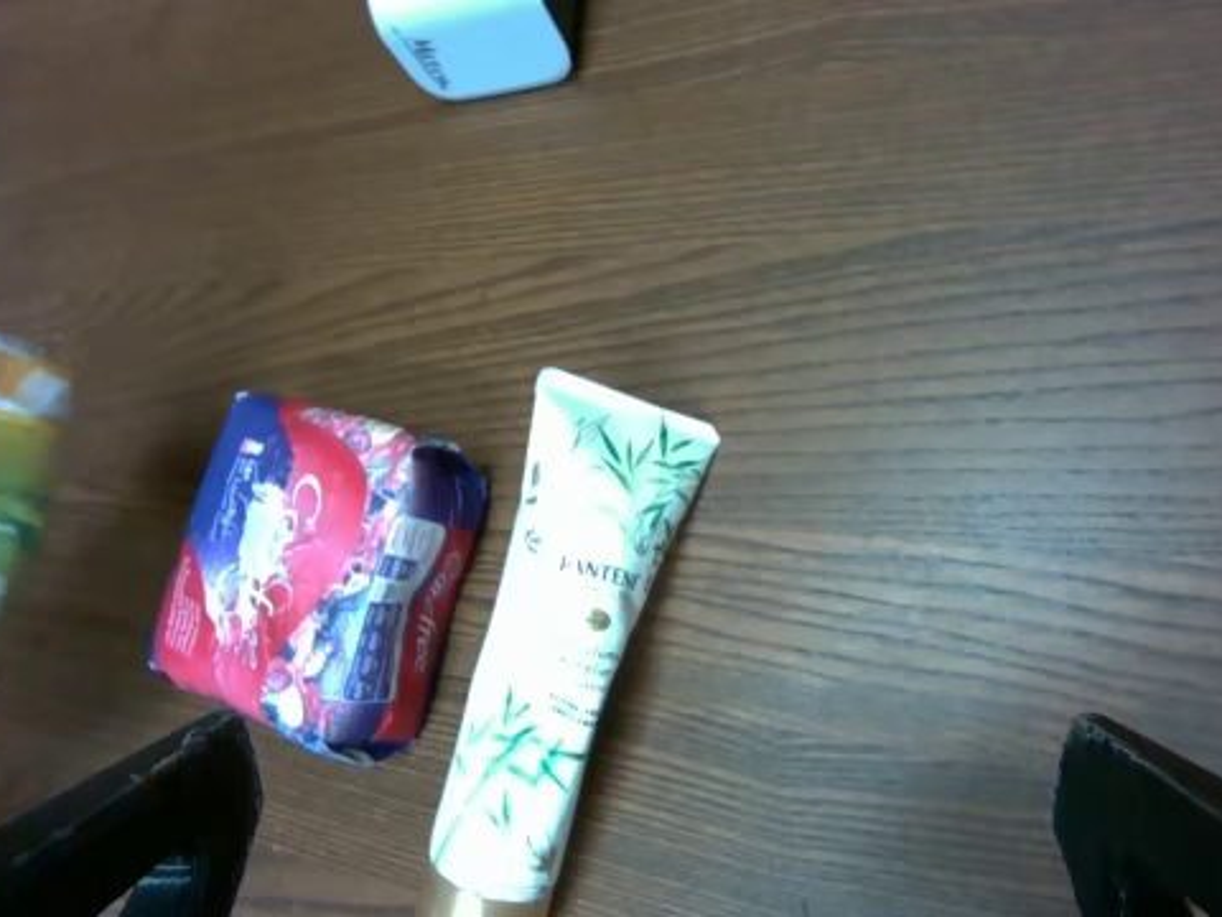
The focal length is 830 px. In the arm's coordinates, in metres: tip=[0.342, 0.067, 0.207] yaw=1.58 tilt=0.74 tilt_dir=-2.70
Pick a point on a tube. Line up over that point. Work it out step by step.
Tube: at (617, 459)
Going straight down, the gripper lands at: (874, 683)
Gap right in the image ≈ -0.083 m
Gap up in the image ≈ 0.079 m
Image right, in the arm's axes = (cos(yaw), sin(yaw)) = (cos(1.58), sin(1.58)) = (-0.009, 1.000)
Image up, in the arm's axes = (-sin(yaw), cos(yaw)) = (-1.000, -0.009)
Move = gap right × image right + gap up × image up = -0.083 × (-0.009, 1.000) + 0.079 × (-1.000, -0.009) = (-0.078, -0.084) m
Target = tip + move = (0.342, 0.067) + (-0.078, -0.084) = (0.264, -0.017) m
Distance to move = √((-0.078)² + (-0.084)²) = 0.115 m
Already lined up (within 0.02 m)? 0.115 ≥ 0.02, so no
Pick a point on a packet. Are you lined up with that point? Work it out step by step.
Packet: at (339, 500)
Going straight down, the gripper lands at: (874, 683)
Gap right in the image ≈ -0.195 m
Gap up in the image ≈ 0.068 m
Image right, in the arm's axes = (cos(yaw), sin(yaw)) = (cos(1.58), sin(1.58)) = (-0.009, 1.000)
Image up, in the arm's axes = (-sin(yaw), cos(yaw)) = (-1.000, -0.009)
Move = gap right × image right + gap up × image up = -0.195 × (-0.009, 1.000) + 0.068 × (-1.000, -0.009) = (-0.066, -0.196) m
Target = tip + move = (0.342, 0.067) + (-0.066, -0.196) = (0.276, -0.129) m
Distance to move = √((-0.066)² + (-0.196)²) = 0.207 m
Lined up (within 0.02 m)? 0.207 ≥ 0.02, so no
